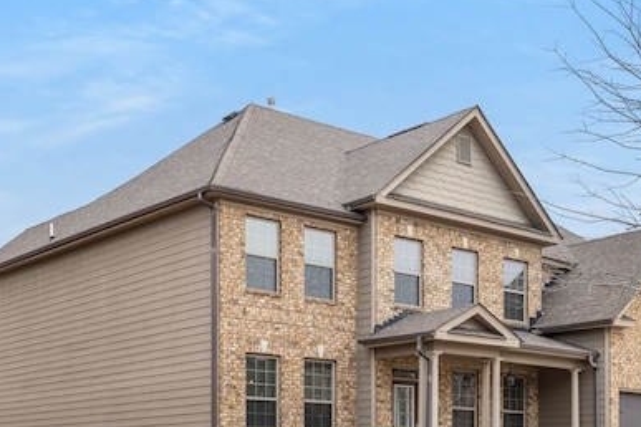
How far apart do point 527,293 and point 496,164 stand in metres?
3.62

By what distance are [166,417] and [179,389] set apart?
0.80 m

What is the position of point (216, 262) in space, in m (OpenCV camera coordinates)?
(-2.14, 1.00, 23.38)

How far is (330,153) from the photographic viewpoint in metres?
28.9

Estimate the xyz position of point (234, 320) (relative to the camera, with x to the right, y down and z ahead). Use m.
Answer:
(-1.78, 2.21, 23.56)

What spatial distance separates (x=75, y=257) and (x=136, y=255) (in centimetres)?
313

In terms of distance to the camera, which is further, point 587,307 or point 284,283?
point 587,307

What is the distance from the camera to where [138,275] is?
2621cm

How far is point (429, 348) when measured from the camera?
2422cm

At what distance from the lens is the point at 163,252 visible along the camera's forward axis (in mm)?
25351

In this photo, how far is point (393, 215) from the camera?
86.4 feet

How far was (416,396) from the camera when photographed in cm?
2653

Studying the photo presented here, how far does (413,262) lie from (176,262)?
570 cm

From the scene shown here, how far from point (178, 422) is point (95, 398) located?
3.78 m

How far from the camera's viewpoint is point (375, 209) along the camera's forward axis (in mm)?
25855

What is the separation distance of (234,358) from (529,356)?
26.2ft

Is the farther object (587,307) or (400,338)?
(587,307)

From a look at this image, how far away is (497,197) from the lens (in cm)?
2897

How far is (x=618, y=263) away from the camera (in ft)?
102

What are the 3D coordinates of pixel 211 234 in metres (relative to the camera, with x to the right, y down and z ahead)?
(-2.27, 0.43, 23.72)
